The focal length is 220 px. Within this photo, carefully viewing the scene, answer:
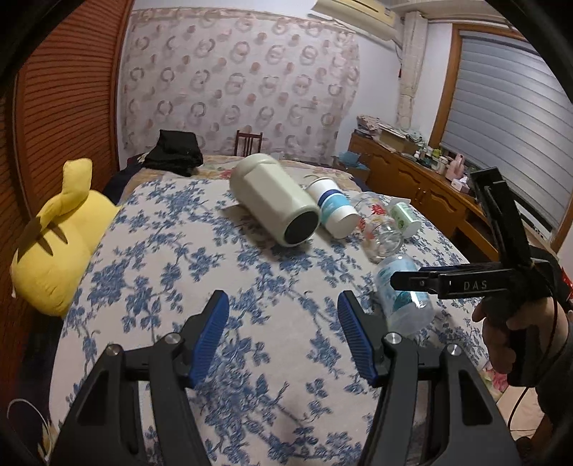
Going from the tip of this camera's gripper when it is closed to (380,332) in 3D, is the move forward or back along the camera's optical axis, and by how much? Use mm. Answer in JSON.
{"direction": "back", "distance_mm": 51}

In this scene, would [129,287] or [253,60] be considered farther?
[253,60]

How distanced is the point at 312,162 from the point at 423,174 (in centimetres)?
116.2

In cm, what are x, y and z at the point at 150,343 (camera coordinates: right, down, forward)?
(-11.7, 9.2, 15.0)

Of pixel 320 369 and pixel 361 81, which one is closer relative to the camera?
pixel 320 369

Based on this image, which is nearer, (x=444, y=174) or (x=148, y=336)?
(x=148, y=336)

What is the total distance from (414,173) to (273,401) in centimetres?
173.7

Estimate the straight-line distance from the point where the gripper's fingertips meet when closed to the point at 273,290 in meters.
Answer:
0.104

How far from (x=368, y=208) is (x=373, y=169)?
1.806m

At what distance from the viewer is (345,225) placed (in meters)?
0.317

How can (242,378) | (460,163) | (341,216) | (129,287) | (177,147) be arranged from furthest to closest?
(460,163)
(177,147)
(341,216)
(129,287)
(242,378)

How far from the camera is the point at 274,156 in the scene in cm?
211.3

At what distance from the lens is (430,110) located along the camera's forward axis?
1.494 meters

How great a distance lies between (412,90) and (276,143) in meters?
1.544

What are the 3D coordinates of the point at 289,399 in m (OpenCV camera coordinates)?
(0.004, 0.127, 0.141)

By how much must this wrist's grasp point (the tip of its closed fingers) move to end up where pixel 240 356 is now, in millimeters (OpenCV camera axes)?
(-38, 65, 34)

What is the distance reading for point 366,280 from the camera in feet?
0.892

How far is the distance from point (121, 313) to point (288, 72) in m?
2.164

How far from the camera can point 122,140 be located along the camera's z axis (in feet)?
5.060

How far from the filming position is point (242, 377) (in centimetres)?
14.9

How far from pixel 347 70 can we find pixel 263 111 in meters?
0.963

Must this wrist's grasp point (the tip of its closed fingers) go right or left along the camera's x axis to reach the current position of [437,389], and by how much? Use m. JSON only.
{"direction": "right", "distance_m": 0.055}

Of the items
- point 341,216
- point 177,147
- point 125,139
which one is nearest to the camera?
point 341,216

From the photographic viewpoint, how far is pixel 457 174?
1.240 m

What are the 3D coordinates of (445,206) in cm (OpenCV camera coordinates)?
(106.6, -21.2, 116.5)

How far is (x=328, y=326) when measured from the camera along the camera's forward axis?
0.206 metres

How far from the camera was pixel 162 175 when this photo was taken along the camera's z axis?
36.72 inches
